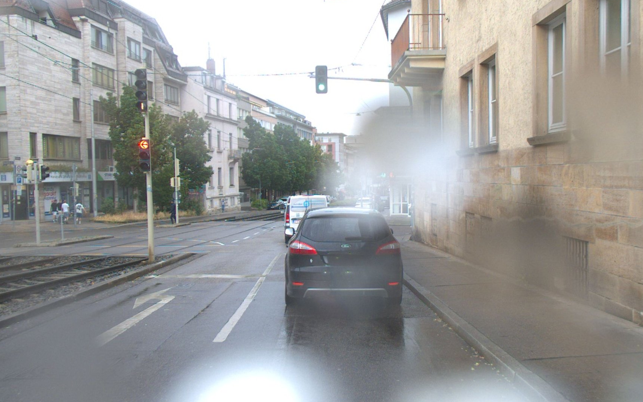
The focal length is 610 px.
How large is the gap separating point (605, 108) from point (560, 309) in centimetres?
260

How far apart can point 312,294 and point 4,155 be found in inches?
1741

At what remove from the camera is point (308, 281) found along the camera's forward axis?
845cm

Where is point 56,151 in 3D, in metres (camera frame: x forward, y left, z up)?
(49.53, 21.41, 3.80)

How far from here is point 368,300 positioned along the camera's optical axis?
839 cm

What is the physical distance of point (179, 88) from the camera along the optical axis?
6977cm

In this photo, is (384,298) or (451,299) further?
(451,299)

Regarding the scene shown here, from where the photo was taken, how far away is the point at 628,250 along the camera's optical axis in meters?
7.09

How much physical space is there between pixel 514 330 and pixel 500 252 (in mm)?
5562

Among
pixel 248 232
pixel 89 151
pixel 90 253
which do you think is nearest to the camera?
pixel 90 253

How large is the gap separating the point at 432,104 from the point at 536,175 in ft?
30.4

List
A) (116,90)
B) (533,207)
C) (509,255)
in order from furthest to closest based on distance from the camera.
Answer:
(116,90) > (509,255) > (533,207)

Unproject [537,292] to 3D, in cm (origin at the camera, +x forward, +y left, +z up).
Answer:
(910, -327, -133)

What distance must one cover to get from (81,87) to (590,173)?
51316 mm

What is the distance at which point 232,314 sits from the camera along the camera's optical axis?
8565mm

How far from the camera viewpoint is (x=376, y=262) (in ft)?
27.5

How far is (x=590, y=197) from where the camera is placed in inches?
317

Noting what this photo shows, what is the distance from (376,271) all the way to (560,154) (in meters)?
3.31

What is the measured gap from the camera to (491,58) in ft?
41.4

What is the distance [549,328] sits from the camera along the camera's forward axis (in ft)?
22.1

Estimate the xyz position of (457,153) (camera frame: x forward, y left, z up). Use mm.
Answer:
(15551, -3512, 1162)

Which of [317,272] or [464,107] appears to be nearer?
[317,272]

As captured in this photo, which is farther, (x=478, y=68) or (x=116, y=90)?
(x=116, y=90)
